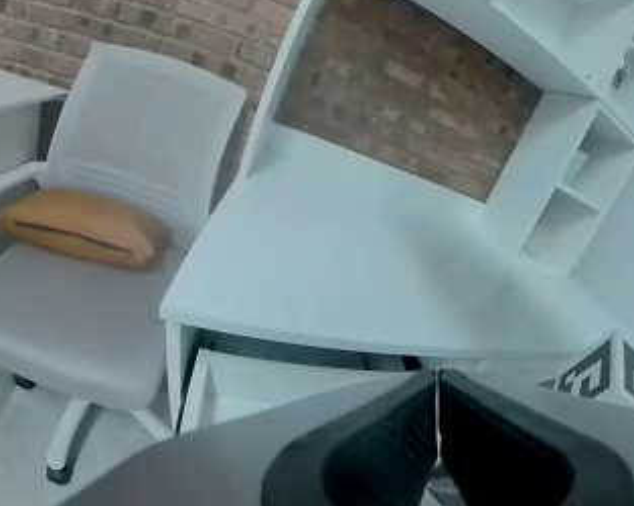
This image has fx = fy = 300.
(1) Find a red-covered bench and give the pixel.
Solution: Not in the image.
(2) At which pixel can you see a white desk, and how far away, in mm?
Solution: (375, 258), 495 mm
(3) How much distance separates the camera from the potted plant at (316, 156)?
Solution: Not in this picture.
